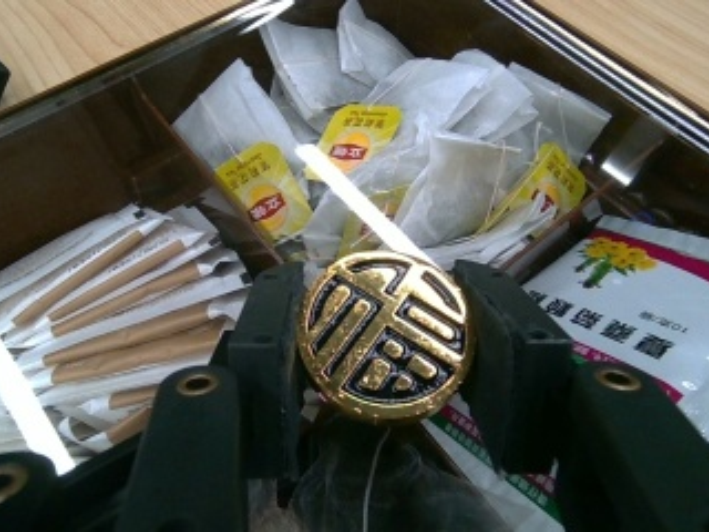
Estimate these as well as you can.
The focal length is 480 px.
Input: The round black-and-gold medallion at <386, 335> is how far from the camera? In centimetres, please. Leave out the unit.
Output: 8.6
Input: The round black-and-gold medallion at <386, 335> is how far from the point at <632, 142>? In centimetres, please. Leave out the unit.
Output: 12.8
Input: Tell me the distance from the viewpoint to the point at <32, 369>. In centimetres, please. Leave out the unit.
Output: 12.1
Input: distance from camera to the point at <320, 103>? In centimetres, please. Leave out the unit.
Output: 16.8
Input: what is distance between the point at <499, 23> and the point at <262, 253>
In centimetres, please. Leave out the unit.
Output: 12.3
